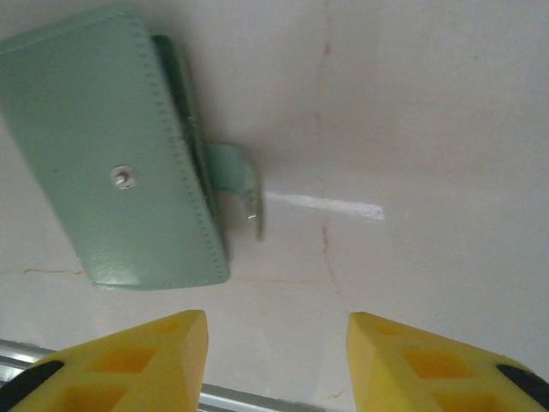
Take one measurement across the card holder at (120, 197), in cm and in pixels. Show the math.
Real size ≈ 10.4 cm
Edge pixels: (63, 21), (205, 284)
Apparent size = √((205 - 63)² + (284 - 21)²) = 299 px
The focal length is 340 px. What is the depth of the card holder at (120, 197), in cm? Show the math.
Distance = focal length × real size / apparent size = 340 × 10.4 / 299 = 11.8 cm
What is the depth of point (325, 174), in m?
0.14
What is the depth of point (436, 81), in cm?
11.4
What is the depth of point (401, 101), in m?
0.12
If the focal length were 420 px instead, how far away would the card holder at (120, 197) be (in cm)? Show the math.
Distance = focal length × real size / apparent size = 420 × 10.4 / 299 = 14.6 cm
